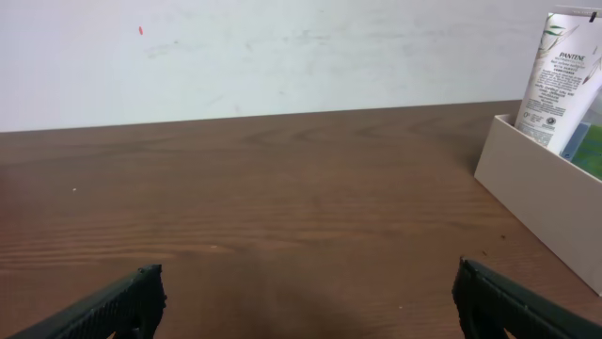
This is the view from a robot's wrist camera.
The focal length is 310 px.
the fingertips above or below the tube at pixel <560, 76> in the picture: Below.
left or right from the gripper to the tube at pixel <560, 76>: Right.
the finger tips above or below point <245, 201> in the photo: Below.
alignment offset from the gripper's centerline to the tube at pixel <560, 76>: Right by 9.9 inches; up by 1.0 inches.
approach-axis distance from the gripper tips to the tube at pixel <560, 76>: 9.3 inches.
